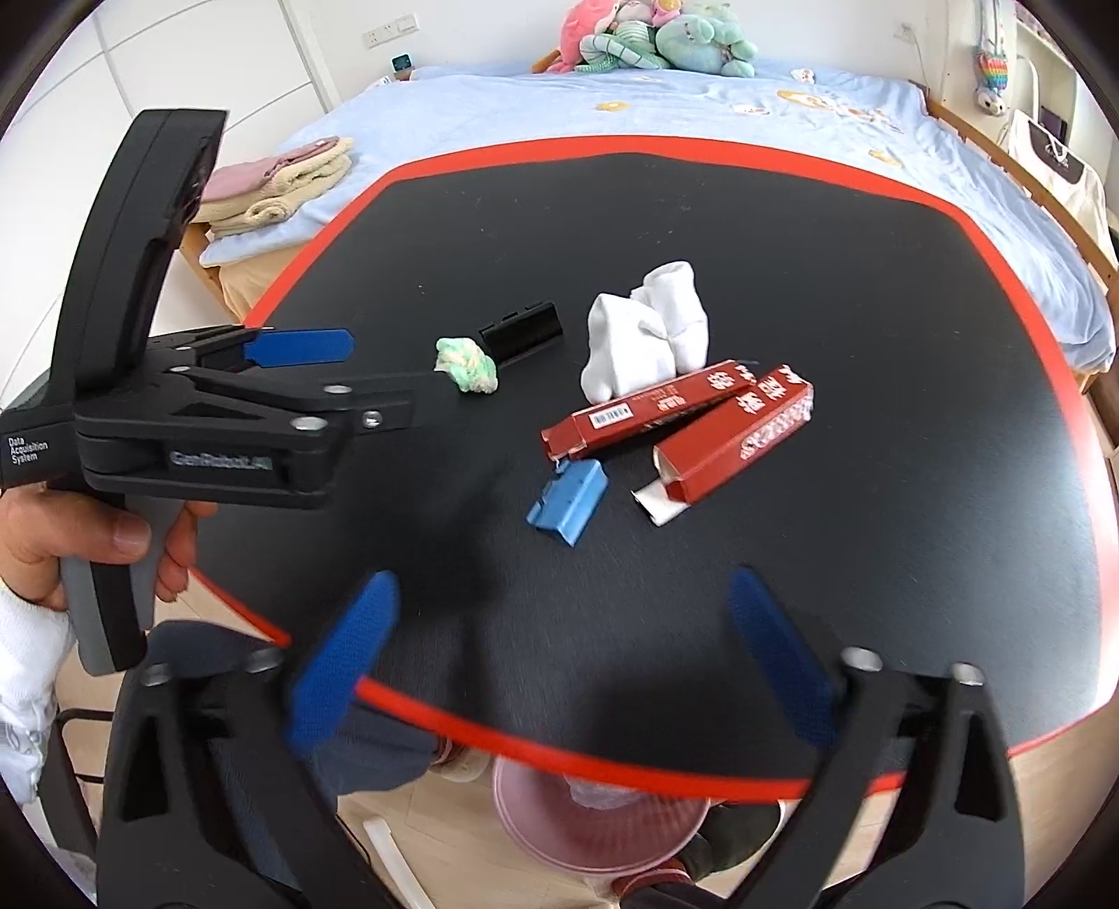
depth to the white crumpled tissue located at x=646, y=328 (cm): 17
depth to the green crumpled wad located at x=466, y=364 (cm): 20
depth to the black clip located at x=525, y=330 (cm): 21
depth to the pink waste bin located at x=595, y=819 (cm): 40
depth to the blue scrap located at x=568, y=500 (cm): 16
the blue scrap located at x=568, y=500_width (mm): 22
